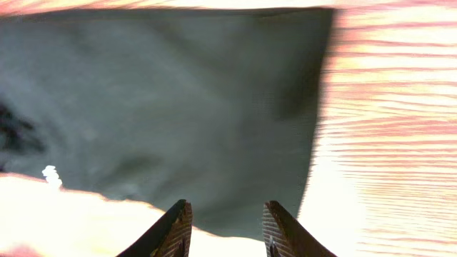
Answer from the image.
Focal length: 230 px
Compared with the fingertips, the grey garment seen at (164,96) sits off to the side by 4cm to the left.
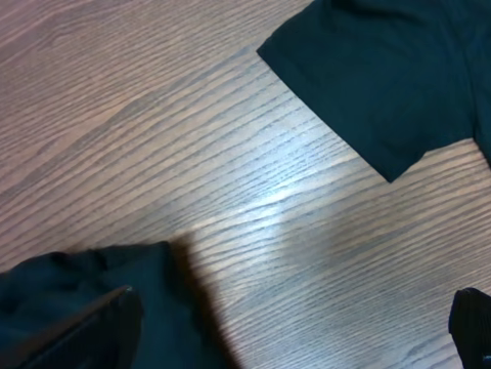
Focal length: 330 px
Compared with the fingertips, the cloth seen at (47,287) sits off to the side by 20cm to the left.
